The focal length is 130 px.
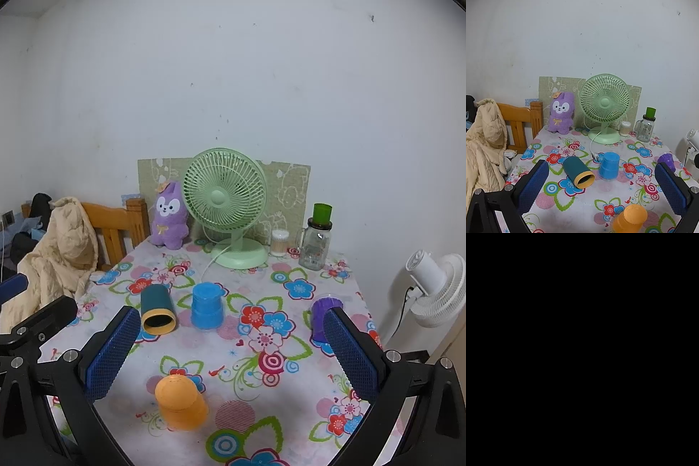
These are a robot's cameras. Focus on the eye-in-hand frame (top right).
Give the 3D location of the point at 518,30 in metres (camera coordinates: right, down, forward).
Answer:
(-0.426, -0.536, 0.594)

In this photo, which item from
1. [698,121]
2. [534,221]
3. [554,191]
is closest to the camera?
[534,221]

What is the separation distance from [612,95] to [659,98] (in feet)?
1.361

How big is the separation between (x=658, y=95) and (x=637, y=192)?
24.15 inches

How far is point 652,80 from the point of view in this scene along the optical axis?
0.664 m

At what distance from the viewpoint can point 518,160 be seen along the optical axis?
67.9cm

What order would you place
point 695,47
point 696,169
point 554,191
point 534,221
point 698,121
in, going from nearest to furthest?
point 534,221 → point 554,191 → point 695,47 → point 698,121 → point 696,169

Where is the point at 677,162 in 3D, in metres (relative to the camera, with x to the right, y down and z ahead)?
(0.442, 0.215, 0.450)

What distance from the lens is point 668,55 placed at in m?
0.599

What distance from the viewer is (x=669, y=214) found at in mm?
215

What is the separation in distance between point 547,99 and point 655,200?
720mm

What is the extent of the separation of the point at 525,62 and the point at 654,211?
90.5cm

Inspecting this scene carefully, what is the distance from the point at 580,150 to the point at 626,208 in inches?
14.28

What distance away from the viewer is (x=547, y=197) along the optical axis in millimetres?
301

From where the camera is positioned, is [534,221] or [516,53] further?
[516,53]

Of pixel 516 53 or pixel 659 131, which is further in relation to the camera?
pixel 659 131

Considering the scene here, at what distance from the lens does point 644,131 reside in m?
0.621

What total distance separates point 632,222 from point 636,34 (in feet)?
2.710

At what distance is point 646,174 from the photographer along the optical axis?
39.7 cm

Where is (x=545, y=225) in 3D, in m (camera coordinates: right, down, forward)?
(-0.101, 0.257, 0.212)

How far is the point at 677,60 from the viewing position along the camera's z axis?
0.599 metres

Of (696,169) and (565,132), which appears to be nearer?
(565,132)

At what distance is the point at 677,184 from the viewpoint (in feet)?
0.200
